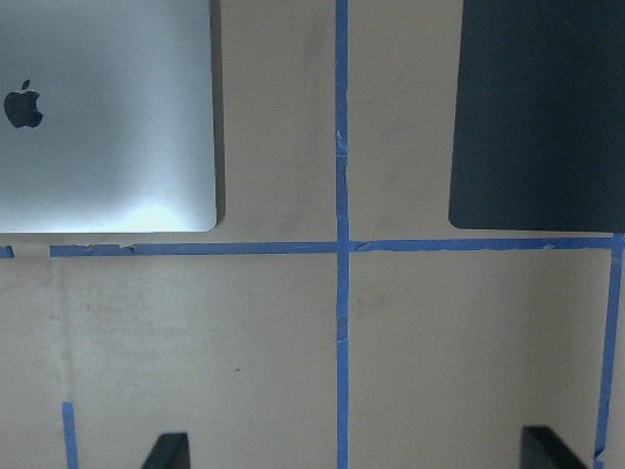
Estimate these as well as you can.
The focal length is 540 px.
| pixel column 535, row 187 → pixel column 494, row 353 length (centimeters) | 15.1 |
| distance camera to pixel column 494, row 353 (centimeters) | 48.6 |
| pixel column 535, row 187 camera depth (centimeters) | 46.3 |
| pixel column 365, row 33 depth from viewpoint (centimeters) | 44.3 |
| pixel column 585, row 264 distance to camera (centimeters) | 47.4 |
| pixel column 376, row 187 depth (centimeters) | 46.2 |
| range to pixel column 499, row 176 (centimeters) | 46.1 |
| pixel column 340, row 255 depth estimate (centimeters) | 47.0 |
